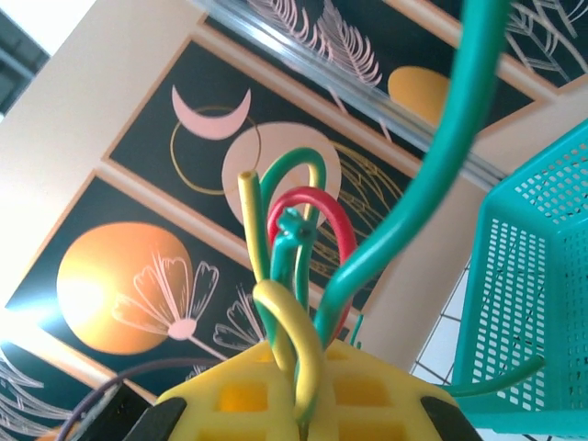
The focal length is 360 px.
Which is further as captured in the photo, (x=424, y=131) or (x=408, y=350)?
(x=424, y=131)

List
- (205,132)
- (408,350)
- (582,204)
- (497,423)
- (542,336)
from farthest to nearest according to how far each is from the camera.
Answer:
(205,132)
(408,350)
(582,204)
(542,336)
(497,423)

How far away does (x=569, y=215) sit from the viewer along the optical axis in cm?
49.5

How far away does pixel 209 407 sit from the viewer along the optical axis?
0.202ft

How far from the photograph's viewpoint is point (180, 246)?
73.2cm

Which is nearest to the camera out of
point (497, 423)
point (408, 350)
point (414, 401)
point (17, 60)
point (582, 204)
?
point (414, 401)

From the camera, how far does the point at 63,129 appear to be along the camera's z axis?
728 mm

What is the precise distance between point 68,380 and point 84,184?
0.384m

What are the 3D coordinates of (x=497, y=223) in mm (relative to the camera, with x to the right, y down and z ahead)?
(293, -1, 518)

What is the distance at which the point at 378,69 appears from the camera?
70.1cm

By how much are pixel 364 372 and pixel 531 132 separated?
705 mm

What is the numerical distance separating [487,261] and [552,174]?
145 millimetres

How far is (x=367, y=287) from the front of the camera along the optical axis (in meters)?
0.764

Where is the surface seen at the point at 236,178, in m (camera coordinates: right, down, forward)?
(-0.119, -0.095, 0.755)

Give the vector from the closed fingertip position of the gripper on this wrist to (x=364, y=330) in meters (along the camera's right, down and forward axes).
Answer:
(0.144, 0.186, 0.660)

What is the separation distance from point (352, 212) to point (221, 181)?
28.2 centimetres

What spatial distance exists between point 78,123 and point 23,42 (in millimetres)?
2243

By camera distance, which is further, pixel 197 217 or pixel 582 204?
pixel 197 217

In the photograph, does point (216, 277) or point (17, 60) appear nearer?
point (216, 277)

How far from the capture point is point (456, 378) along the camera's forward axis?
38.7 cm

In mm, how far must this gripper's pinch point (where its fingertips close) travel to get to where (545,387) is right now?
426

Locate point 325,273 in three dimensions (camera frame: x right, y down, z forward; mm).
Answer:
(67, 102, 759)

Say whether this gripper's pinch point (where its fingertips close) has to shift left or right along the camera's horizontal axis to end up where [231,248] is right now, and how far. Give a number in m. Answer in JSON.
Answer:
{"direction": "left", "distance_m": 0.130}

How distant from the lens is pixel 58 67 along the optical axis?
737 millimetres

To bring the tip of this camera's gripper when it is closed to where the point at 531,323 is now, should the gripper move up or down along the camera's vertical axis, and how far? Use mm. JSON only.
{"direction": "down", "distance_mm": 86}

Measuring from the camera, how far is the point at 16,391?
2.236ft

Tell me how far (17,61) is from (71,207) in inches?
90.39
